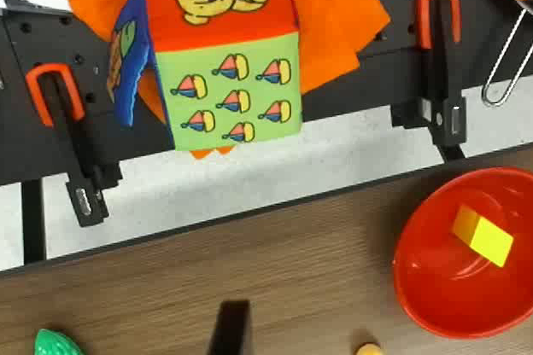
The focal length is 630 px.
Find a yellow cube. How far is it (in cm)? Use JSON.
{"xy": [483, 237], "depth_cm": 55.8}
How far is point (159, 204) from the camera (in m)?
1.259
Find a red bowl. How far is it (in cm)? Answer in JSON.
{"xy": [478, 300], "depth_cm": 60.6}
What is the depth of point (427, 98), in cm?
48.2
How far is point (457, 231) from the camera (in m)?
0.583
